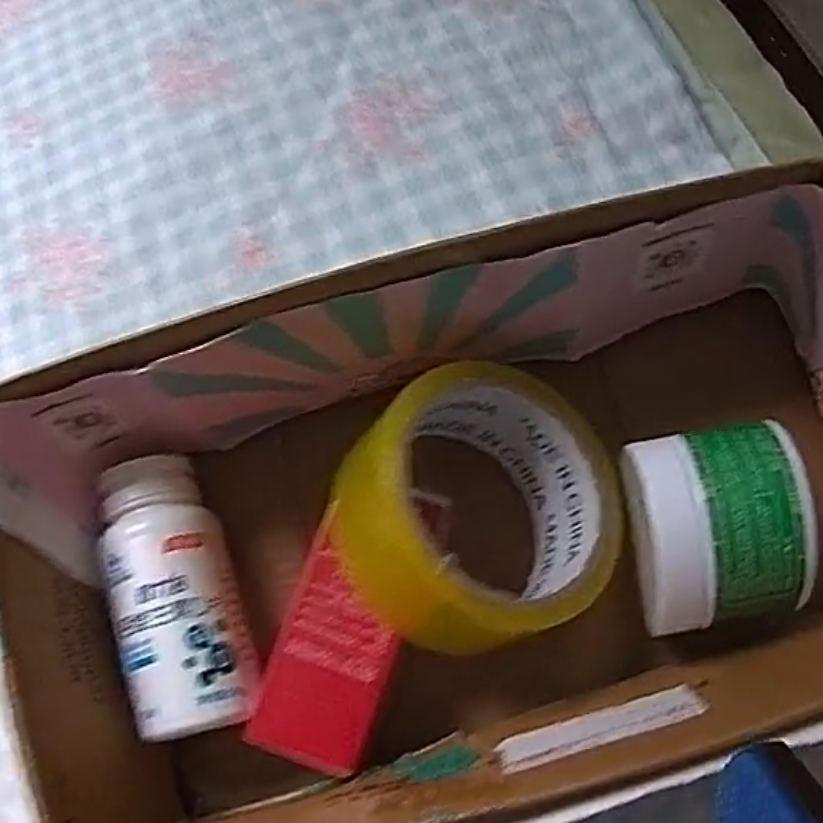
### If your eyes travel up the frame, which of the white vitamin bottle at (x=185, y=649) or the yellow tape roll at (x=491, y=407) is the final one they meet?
the yellow tape roll

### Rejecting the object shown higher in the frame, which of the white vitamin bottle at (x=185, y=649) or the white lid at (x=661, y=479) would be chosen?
the white vitamin bottle

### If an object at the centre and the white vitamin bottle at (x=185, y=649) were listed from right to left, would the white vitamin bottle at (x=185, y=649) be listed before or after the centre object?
after

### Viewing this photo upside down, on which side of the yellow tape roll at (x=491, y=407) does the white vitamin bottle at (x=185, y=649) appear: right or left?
right

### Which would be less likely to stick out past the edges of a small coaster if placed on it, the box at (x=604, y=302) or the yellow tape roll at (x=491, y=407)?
the yellow tape roll

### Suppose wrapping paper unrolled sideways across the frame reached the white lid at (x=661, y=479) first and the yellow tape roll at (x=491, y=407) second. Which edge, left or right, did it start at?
right

